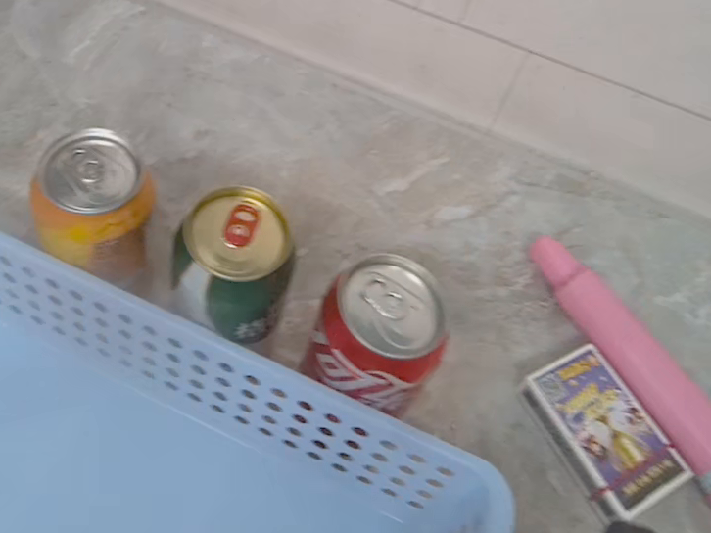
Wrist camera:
Along the viewing direction, how far away is the red can at column 377, row 347 (inches)?
12.1 in
the green can at column 233, row 245 how wide
In inches, please.
2.4 in
Depth reading at the green can at column 233, row 245 (inches)?
13.0 in
